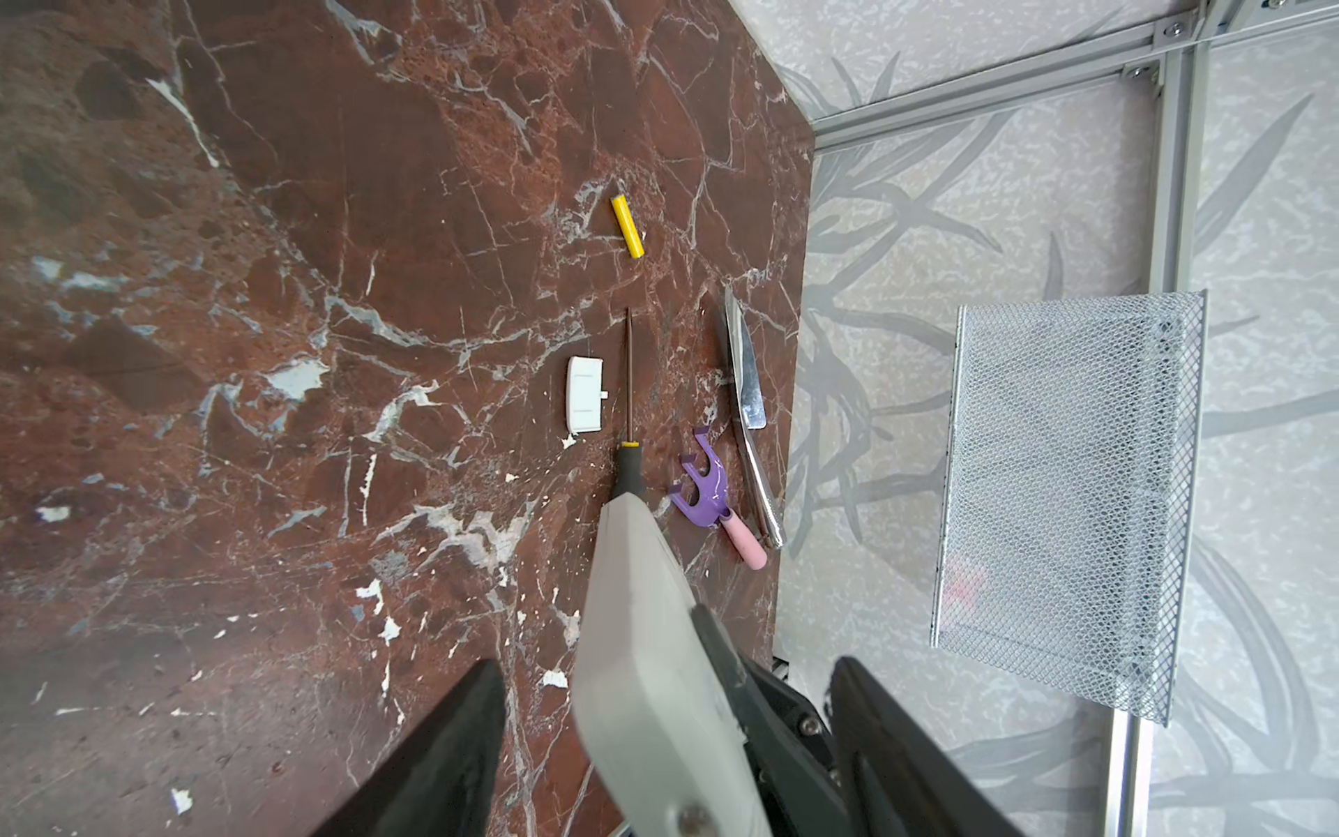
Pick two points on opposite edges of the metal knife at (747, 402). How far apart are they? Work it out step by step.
Actual size ≈ 28.0 cm
Endpoints: (730, 289), (769, 545)
Size in the image = √((769 − 730)² + (545 − 289)²) = 259 px
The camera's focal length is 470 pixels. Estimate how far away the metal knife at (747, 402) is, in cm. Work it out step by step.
Distance from the camera = focal length × actual size / size in the image = 470 × 28.0 / 259 = 50.8 cm
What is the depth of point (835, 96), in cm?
62.1
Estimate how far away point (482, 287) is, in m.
0.266
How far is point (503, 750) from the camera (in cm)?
30.1
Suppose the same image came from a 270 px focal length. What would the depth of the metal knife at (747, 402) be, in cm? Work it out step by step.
Distance from the camera = focal length × actual size / size in the image = 270 × 28.0 / 259 = 29.2 cm
